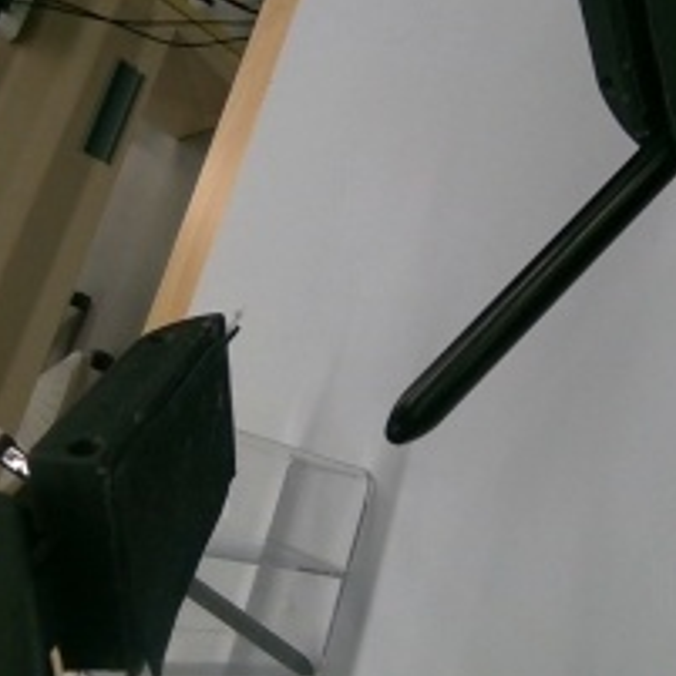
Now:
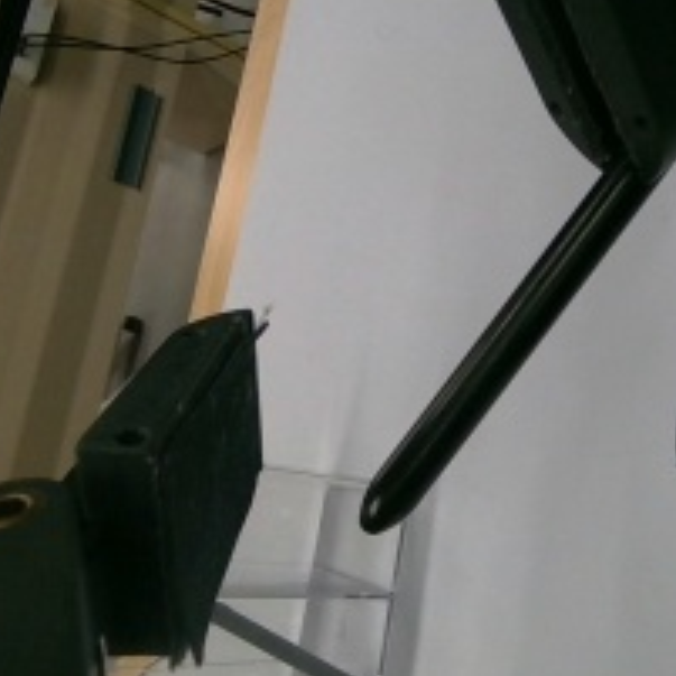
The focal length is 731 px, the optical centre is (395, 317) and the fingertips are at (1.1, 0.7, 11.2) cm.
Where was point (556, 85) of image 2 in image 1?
[614, 60]
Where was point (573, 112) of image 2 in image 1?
[624, 87]
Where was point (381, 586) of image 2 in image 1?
[335, 565]
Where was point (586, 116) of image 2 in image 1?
[636, 91]
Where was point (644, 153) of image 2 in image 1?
out of view
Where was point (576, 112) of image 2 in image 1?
[627, 87]
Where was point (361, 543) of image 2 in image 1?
[319, 518]
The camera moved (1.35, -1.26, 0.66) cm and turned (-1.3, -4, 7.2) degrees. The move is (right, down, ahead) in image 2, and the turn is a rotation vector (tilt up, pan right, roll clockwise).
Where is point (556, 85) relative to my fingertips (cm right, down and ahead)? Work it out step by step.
In image 1: (614, 60)
Lens distortion: small
Corrected for the turn = (614, 60) rotated by (1.3, 4, -7.2) degrees = (637, 6)
Disparity in x = 637 - 556 = 81 px
Pixels from centre = 637 - 395 = 242 px
Depth = (focal length * move right - pixels from centre * move ahead) / disparity = (731 * 1.35 - 242 * 0.66) / 81 = (986.85 - 159.72) / 81 = 827.13 / 81 = 10.2 cm
Right of the camera = (x - centre x) * depth / focal length = (556 - 395) * 10.2 / 731 = 2.2 cm
Down from the camera = (y - centre y) * depth / focal length = (85 - 317) * 10.2 / 731 = -3.2 cm
From the fingertips = (right, down, depth) - fingertips = (2.2, -3.2, 10.2) - (1.1, 0.7, 11.2) = (1.1, -3.9, -1.0) cm
Between the fingers? no
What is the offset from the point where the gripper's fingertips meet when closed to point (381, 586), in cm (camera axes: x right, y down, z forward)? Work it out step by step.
In image 1: (335, 565)
Lens distortion: small
Corrected for the turn = (335, 565) rotated by (1.3, 4, -7.2) degrees = (416, 549)
Disparity in y = 549 - 586 = -37 px
Pixels from centre = 549 - 317 = 232 px
Depth = (focal length * move down - pixels from centre * move ahead) / disparity = (731 * (-1.26) - 232 * 0.66) / (-37) = (-921.06 - 153.12) / (-37) = -1074.18 / (-37) = 29.0 cm
Right of the camera = (x - centre x) * depth / focal length = (381 - 395) * 29.0 / 731 = -0.6 cm
Down from the camera = (y - centre y) * depth / focal length = (586 - 317) * 29.0 / 731 = 10.7 cm
From the fingertips = (right, down, depth) - fingertips = (-0.6, 10.7, 29.0) - (1.1, 0.7, 11.2) = (-1.7, 10.0, 17.8) cm
Between the fingers? no
